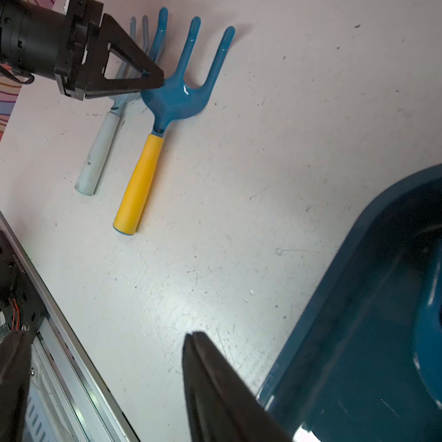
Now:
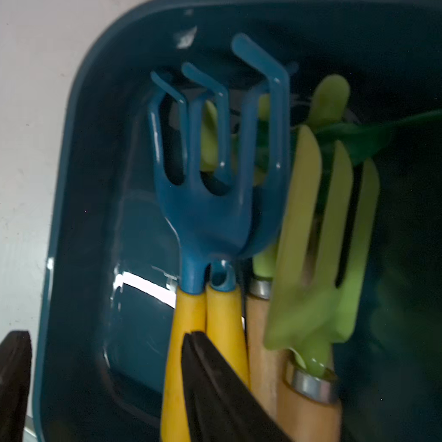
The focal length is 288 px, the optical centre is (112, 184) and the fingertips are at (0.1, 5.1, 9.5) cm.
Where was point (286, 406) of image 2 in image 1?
out of view
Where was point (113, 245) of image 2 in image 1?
[328, 363]
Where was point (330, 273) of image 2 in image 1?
out of view
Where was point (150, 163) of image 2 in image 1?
[415, 300]
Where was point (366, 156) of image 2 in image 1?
out of view
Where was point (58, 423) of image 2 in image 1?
out of view
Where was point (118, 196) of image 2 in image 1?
[354, 315]
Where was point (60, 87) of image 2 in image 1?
[300, 176]
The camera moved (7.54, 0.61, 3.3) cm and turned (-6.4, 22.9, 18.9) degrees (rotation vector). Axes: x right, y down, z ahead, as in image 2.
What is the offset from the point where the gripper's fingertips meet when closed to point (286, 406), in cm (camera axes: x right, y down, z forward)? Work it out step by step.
Match in image 1: out of view, so can't triangulate
Estimated depth ≈ 13.6 cm
Right of the camera ≈ 8.3 cm
Down from the camera ≈ 9.8 cm
From the fingertips = (right, down, depth) − fingertips = (8.3, 9.8, 13.6) − (0.1, 5.1, 9.5) = (8.2, 4.7, 4.1) cm
Between the fingers? no
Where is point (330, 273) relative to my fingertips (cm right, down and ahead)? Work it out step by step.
Match in image 1: out of view, so can't triangulate
Estimated depth ≈ 13.7 cm
Right of the camera ≈ 10.4 cm
Down from the camera ≈ 3.9 cm
From the fingertips = (right, down, depth) − fingertips = (10.4, 3.9, 13.7) − (0.1, 5.1, 9.5) = (10.3, -1.2, 4.2) cm
Between the fingers? no
